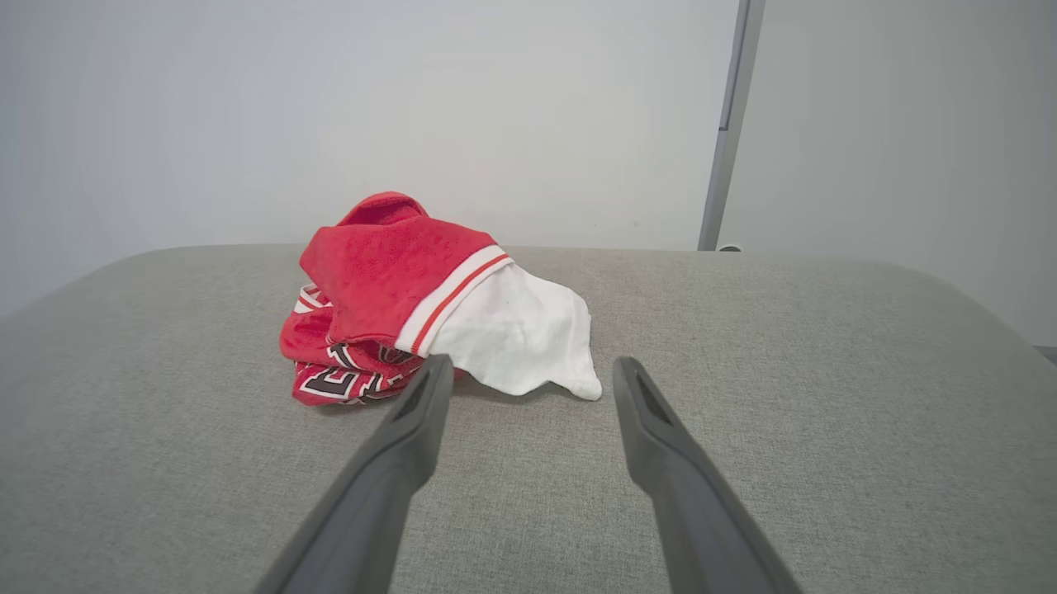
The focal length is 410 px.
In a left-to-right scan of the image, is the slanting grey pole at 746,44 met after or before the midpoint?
after

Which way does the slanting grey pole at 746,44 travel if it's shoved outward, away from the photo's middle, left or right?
right

